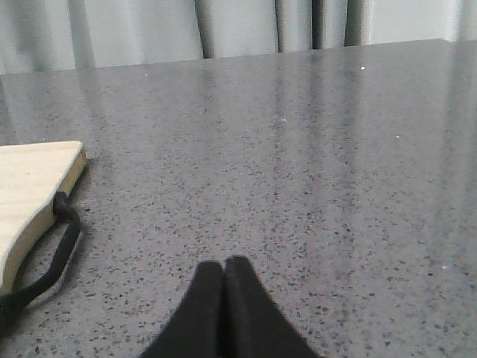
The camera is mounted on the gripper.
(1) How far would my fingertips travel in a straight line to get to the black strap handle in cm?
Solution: 14.8
